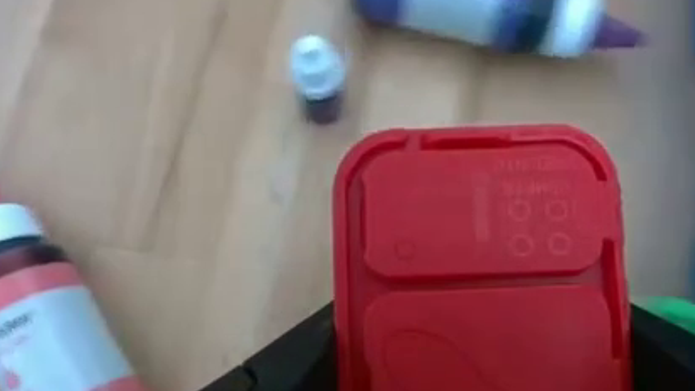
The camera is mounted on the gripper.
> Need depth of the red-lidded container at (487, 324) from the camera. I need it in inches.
3 inches
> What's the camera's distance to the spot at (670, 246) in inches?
8 inches
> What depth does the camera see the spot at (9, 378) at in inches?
7 inches
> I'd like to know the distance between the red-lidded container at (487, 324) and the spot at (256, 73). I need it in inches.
7 inches
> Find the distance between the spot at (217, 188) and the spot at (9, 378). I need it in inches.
4 inches
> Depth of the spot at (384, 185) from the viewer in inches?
3 inches
